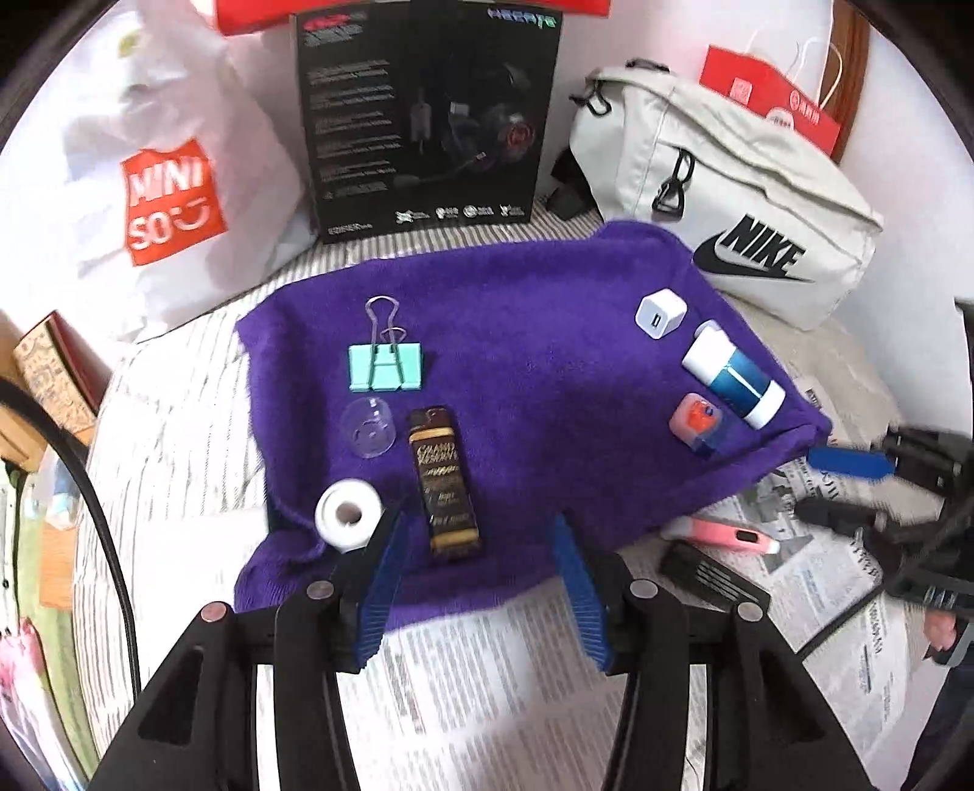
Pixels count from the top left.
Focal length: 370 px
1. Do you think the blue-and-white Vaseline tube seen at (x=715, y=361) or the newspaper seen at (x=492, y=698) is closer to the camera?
the newspaper
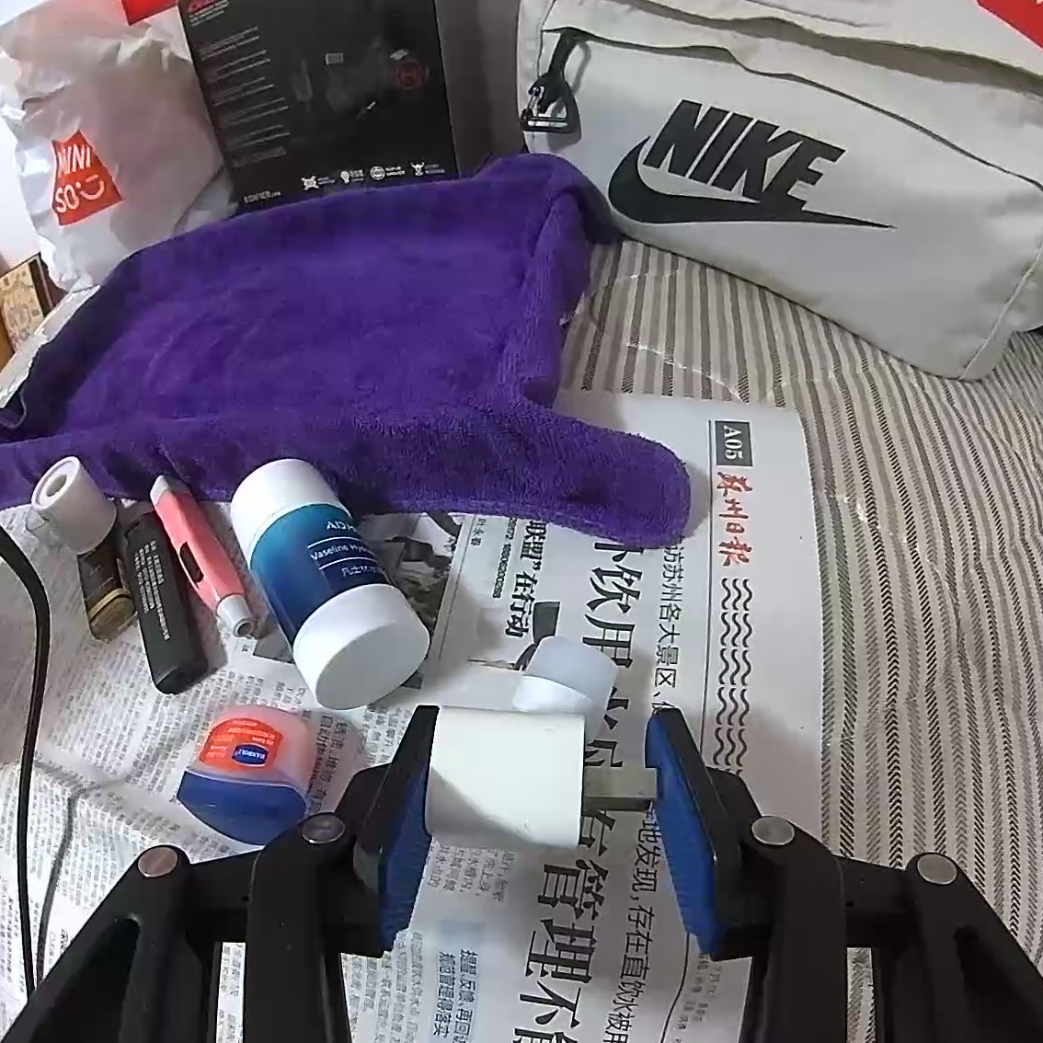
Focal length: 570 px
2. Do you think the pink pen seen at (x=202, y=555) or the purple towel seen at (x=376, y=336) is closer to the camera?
the pink pen
